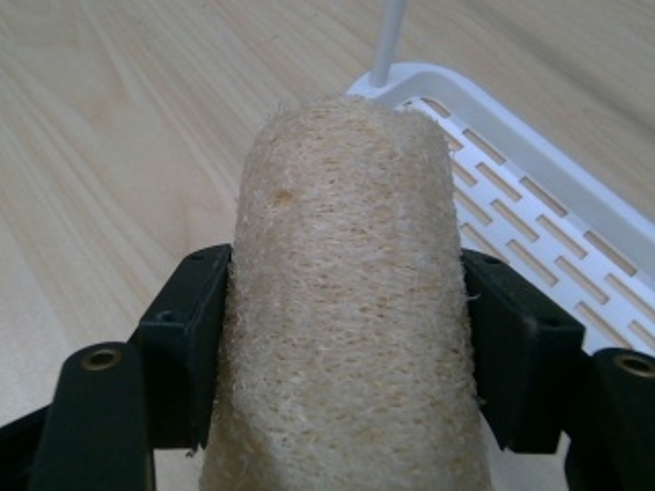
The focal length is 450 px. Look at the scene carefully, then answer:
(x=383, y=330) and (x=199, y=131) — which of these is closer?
(x=383, y=330)

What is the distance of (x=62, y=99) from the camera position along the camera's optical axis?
19.1 cm

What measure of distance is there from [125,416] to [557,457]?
0.406 feet

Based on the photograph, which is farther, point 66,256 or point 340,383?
point 66,256

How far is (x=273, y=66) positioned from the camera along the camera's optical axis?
0.685ft

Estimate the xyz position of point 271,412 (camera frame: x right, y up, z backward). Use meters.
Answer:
(-0.009, -0.026, -0.068)

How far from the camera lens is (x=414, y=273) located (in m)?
0.077

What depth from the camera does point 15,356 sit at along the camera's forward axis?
0.141m

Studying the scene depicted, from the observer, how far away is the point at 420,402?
0.226 ft

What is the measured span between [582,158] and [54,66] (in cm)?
24.2

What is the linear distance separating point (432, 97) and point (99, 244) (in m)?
0.154

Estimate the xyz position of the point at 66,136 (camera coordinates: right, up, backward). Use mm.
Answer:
(-112, 47, -182)

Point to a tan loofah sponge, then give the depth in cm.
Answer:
(348,297), 7.3 cm

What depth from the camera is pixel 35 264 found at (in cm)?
15.6

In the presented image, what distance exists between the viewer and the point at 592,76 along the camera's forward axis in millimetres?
221

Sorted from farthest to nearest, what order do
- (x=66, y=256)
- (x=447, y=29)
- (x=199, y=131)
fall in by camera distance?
(x=447, y=29), (x=199, y=131), (x=66, y=256)

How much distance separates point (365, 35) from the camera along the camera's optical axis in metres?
0.223

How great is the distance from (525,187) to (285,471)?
0.159 meters
